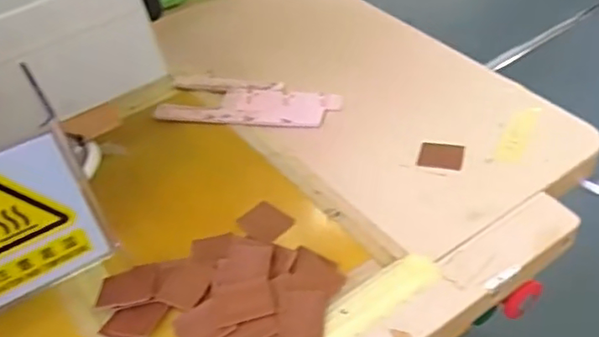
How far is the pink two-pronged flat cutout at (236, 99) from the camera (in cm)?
60.7
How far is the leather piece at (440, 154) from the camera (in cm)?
53.9
